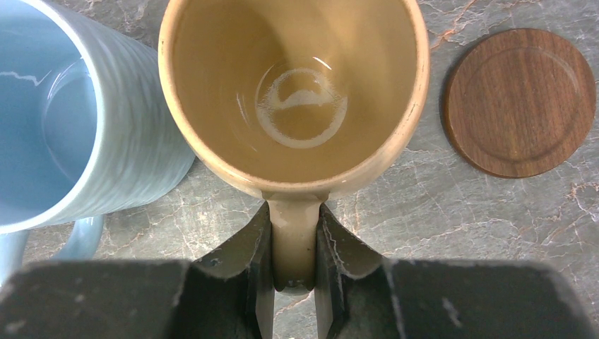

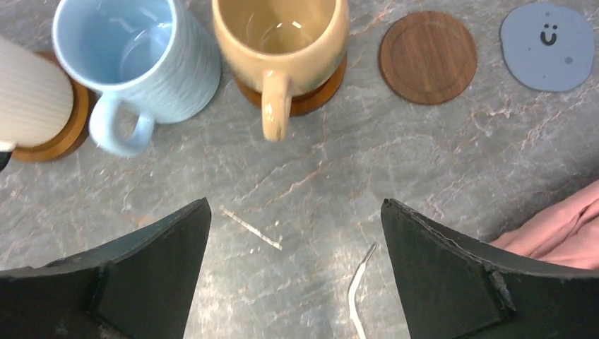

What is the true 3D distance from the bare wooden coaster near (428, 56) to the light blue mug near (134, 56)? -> 0.278 m
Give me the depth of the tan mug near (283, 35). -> 0.284 m
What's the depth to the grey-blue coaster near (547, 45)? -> 0.281 m
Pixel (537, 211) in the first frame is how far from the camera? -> 0.194 m
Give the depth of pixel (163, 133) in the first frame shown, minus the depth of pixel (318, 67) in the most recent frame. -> -0.069 m
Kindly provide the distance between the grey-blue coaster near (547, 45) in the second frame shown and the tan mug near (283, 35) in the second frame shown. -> 0.245 m
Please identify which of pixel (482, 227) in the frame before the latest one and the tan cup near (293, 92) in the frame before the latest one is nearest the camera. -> the tan cup near (293, 92) in the frame before the latest one
